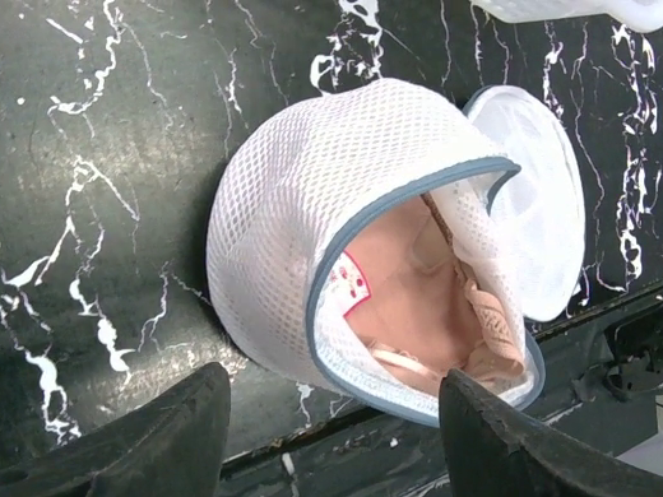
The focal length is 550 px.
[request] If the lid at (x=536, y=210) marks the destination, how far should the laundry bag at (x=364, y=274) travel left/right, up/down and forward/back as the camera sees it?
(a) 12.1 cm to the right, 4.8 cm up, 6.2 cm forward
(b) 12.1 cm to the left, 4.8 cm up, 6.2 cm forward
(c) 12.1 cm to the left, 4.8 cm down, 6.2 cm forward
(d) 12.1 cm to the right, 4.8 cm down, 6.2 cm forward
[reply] a
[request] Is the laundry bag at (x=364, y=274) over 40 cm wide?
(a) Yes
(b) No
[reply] b
